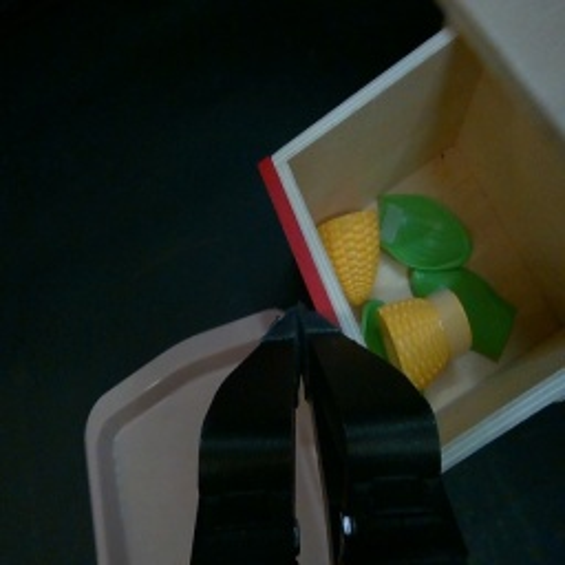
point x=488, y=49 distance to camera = 13.9 cm
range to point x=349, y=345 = 10.5 cm
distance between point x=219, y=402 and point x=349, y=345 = 4.3 cm
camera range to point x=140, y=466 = 23.7 cm
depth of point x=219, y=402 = 8.2 cm
